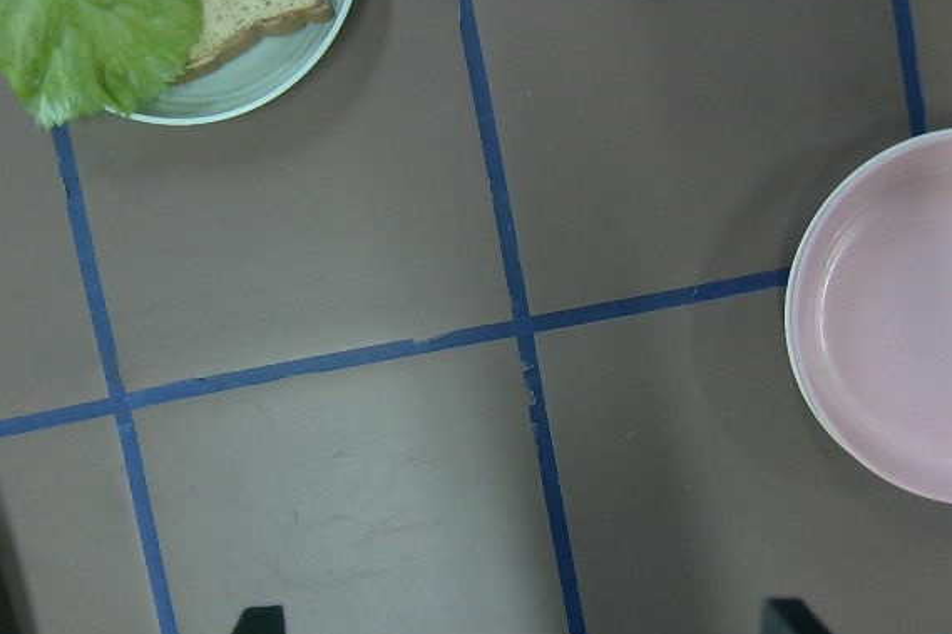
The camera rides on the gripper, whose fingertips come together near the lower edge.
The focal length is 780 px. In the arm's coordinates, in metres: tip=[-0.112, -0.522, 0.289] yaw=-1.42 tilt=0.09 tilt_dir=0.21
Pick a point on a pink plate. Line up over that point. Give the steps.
Pink plate: pixel (905, 320)
Spot straight below the gripper: (486, 426)
Gap right in the image ≈ 0.240 m
Gap up in the image ≈ 0.058 m
Image right, in the arm's axes = (cos(yaw), sin(yaw)) = (cos(-1.42), sin(-1.42)) = (0.150, -0.989)
Image up, in the arm's axes = (-sin(yaw), cos(yaw)) = (0.989, 0.150)
Move = gap right * image right + gap up * image up = 0.240 * (0.150, -0.989) + 0.058 * (0.989, 0.150) = (0.093, -0.229) m
Goal = tip + move = (-0.112, -0.522) + (0.093, -0.229) = (-0.019, -0.751) m
Length of the move = sqrt(0.093^2 + (-0.229)^2) = 0.247 m
Lined up already (within 0.02 m)? 0.247 >= 0.02, so no
